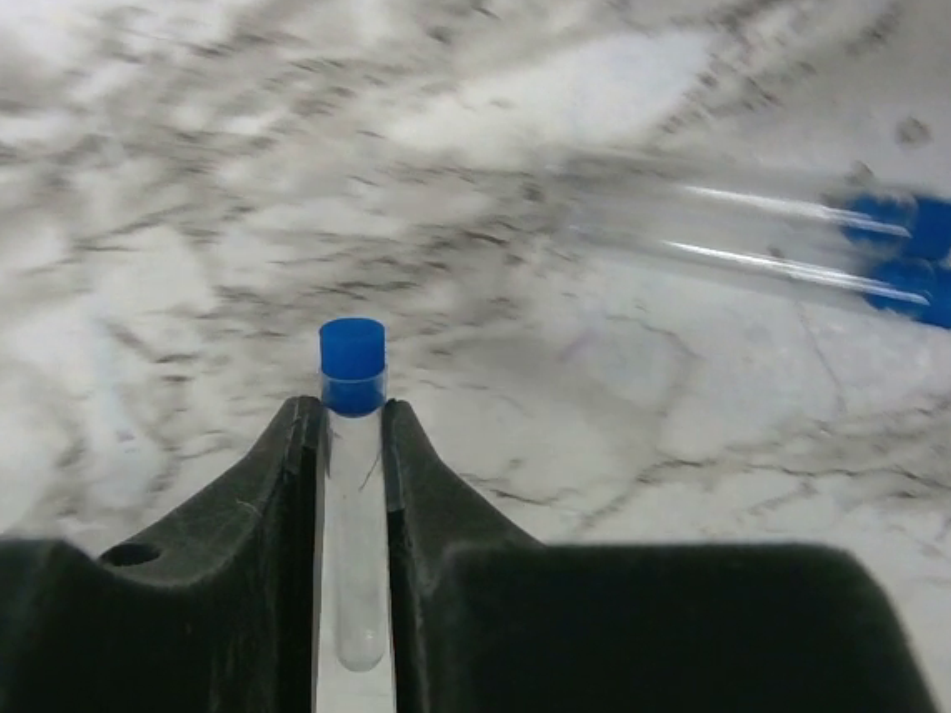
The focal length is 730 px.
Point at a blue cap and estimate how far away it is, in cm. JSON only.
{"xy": [943, 285], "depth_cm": 14.5}
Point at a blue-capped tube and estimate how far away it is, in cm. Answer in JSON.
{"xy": [353, 335], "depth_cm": 13.5}
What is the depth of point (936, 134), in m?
0.148
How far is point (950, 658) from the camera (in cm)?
17.3
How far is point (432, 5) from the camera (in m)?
0.172
